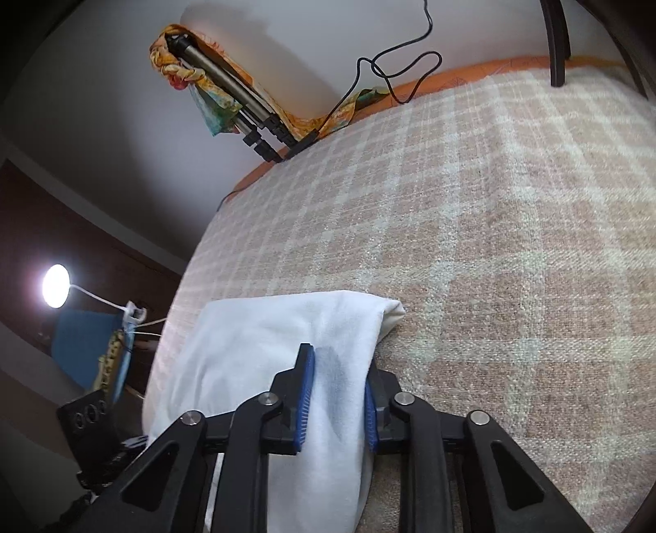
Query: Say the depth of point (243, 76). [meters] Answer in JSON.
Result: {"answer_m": 0.268}
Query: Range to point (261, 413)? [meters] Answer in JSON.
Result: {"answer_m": 0.071}
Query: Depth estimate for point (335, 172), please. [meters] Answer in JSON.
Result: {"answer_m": 0.252}
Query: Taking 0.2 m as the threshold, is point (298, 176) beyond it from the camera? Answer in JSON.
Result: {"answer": true}
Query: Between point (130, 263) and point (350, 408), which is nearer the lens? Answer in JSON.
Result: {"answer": "point (350, 408)"}
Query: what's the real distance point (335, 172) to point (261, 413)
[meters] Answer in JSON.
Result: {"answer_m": 0.245}
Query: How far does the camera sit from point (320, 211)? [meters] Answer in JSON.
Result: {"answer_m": 0.237}
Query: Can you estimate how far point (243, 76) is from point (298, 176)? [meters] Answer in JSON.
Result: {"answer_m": 0.198}
